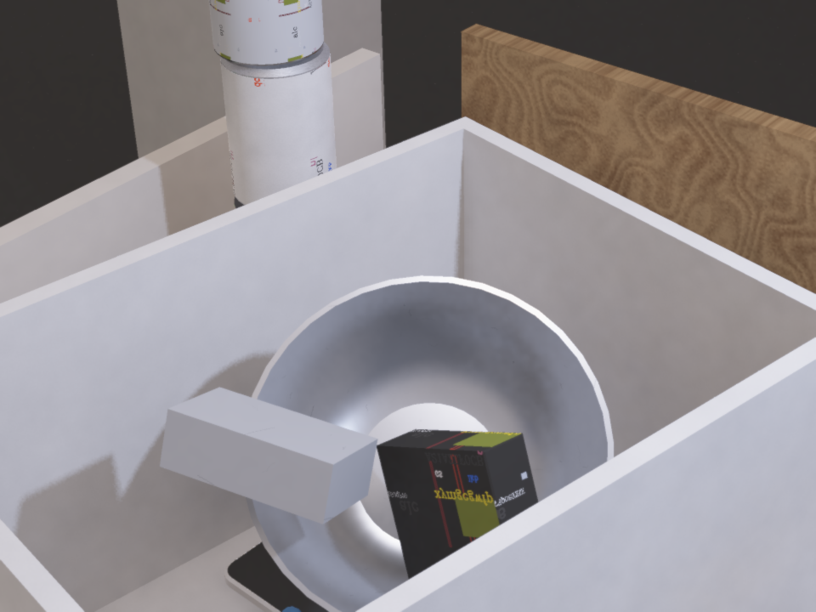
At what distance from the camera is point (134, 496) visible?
2.866ft

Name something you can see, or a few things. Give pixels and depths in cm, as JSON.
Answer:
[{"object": "box", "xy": [453, 489], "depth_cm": 73.6}, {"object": "block", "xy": [269, 454], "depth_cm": 71.6}]

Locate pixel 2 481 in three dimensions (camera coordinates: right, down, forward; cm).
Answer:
(-21.5, 9.3, 80.6)

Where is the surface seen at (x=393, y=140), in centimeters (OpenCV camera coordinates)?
(-2.9, -32.5, 299.4)

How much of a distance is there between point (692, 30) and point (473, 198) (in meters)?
2.59

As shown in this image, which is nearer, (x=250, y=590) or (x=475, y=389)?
(x=475, y=389)

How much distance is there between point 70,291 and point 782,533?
15.09 inches

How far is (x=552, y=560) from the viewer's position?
0.64 metres

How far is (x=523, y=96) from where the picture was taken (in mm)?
1255

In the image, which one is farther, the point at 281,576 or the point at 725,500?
the point at 281,576

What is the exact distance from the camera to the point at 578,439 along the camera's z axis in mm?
797

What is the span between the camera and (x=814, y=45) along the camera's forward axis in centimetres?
332.1

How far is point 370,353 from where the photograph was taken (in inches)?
32.63

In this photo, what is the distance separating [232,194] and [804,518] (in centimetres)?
57.2

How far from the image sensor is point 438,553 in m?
0.76

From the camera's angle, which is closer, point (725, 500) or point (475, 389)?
point (725, 500)

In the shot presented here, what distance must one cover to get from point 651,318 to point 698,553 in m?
0.17

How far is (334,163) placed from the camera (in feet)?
3.50
